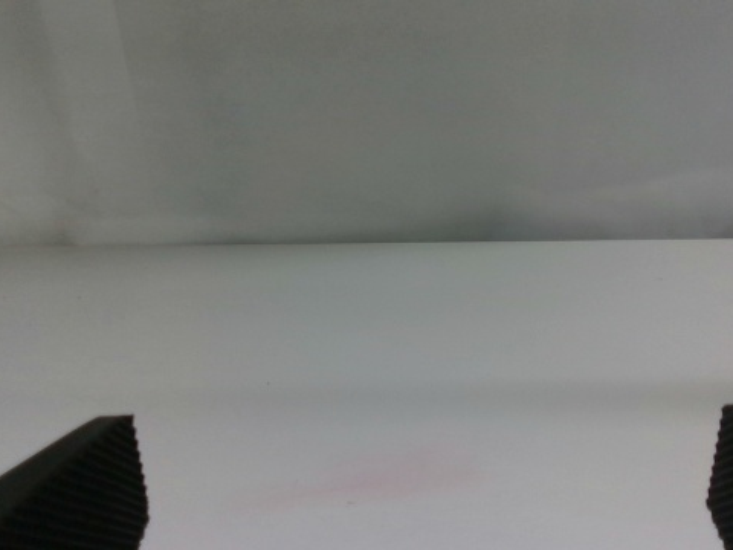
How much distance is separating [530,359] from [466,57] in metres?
0.24

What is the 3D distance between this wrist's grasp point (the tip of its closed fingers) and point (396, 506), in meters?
0.25

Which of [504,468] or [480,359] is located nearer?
[504,468]

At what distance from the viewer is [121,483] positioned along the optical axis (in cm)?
11.3

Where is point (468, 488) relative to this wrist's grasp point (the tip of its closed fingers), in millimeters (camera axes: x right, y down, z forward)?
(40, 77, 236)

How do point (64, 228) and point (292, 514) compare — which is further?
point (64, 228)

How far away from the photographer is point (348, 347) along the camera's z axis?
473 mm

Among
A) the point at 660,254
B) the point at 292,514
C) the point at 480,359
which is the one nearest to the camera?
the point at 292,514

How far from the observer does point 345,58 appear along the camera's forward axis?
534 millimetres

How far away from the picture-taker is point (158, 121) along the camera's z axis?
0.57m

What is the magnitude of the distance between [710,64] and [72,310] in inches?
20.60

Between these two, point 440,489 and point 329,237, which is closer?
point 440,489

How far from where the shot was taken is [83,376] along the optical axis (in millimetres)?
467

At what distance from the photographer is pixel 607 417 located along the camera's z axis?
0.39 metres

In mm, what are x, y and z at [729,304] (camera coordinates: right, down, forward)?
(255, 21, 478)

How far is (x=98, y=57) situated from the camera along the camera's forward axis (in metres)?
0.55

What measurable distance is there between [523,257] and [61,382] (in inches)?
13.89

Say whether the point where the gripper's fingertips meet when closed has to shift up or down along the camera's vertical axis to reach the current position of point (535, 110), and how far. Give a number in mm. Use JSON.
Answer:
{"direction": "up", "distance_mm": 163}

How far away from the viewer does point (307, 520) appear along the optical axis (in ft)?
1.14

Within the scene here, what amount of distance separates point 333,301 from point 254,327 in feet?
0.21

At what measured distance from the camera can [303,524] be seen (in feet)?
1.13

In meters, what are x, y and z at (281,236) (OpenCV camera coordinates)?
(-0.076, -0.035, 0.623)

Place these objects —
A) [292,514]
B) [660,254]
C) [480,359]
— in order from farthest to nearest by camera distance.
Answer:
[660,254]
[480,359]
[292,514]

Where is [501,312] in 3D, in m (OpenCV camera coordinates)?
(0.098, 0.027, 0.494)

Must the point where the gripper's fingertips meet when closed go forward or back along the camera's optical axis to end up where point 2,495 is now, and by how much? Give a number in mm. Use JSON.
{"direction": "back", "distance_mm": 27}

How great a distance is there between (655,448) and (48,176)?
52.4 centimetres

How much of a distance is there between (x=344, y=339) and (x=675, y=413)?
0.22 meters
